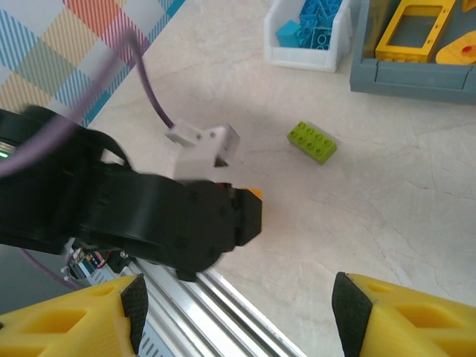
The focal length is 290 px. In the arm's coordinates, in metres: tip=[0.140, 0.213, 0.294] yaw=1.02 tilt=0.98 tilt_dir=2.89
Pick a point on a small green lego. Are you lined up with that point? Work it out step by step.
Small green lego: pixel (305, 137)
Where the gripper would land, going straight down: (339, 312)
Offset right in the image ≈ -0.009 m
Offset up in the image ≈ 0.223 m
Image right, in the arm's axes = (cos(yaw), sin(yaw)) = (cos(1.02), sin(1.02)) = (0.523, 0.852)
Image up, in the arm's axes = (-sin(yaw), cos(yaw)) = (-0.852, 0.523)
Move = offset right · image right + offset up · image up = -0.009 · (0.523, 0.852) + 0.223 · (-0.852, 0.523) = (-0.195, 0.109) m
New position = tip + move = (0.140, 0.213) + (-0.195, 0.109) = (-0.055, 0.322) m
Distance to move = √((-0.195)² + 0.109²) = 0.223 m
Lined up (within 0.02 m)? 0.223 ≥ 0.02, so no
